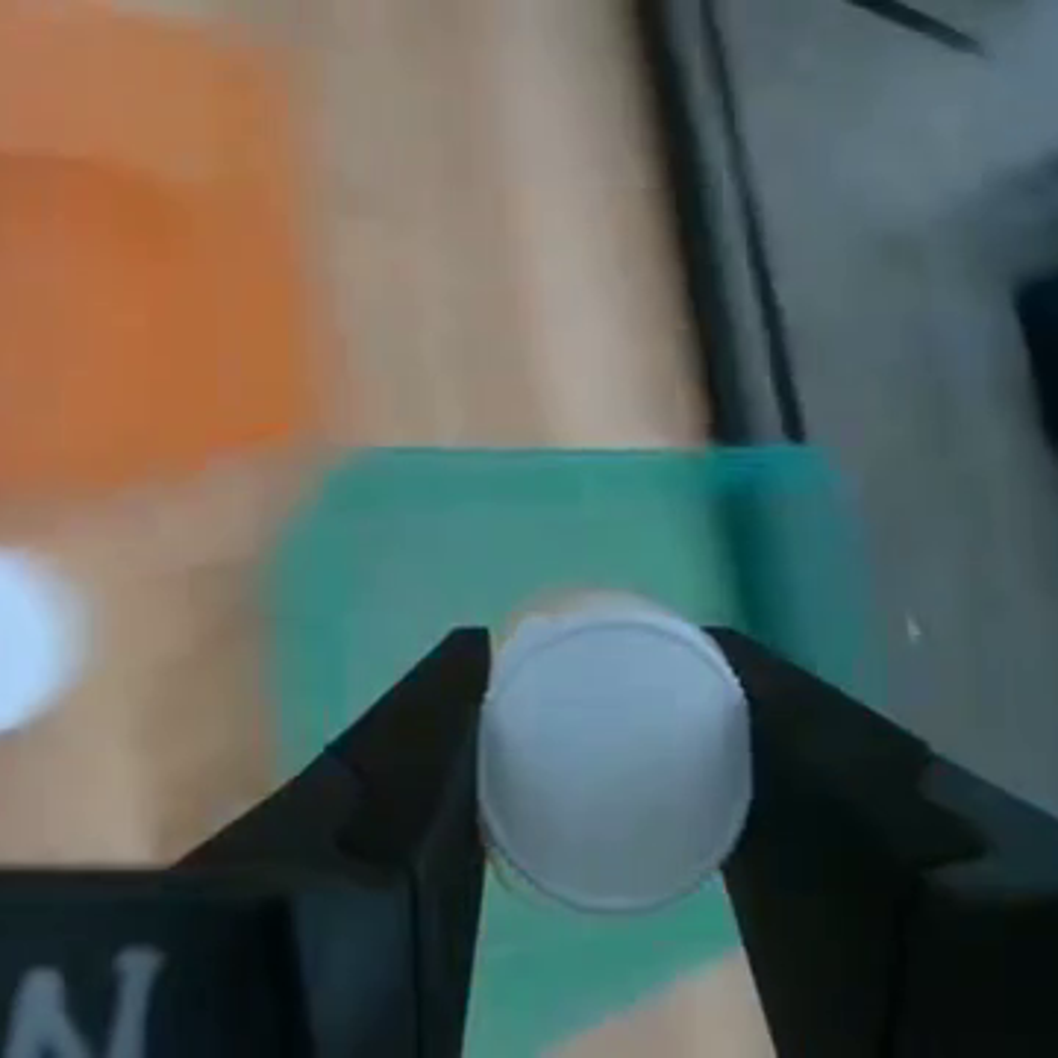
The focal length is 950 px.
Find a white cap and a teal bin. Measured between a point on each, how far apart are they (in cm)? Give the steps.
White cap: pixel (615, 777), depth ≈ 8.2 cm
Teal bin: pixel (439, 539), depth ≈ 37.7 cm
Difference in the image plane ≈ 3.6 cm
Depth difference = 37.7 - 8.2 = 29.5 cm
Straight-line distance = √(difference in the image plane² + depth difference²) = √(3.6² + 29.5²) = 29.7 cm
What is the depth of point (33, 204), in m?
0.308
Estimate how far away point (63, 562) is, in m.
0.295
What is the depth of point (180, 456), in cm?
32.4
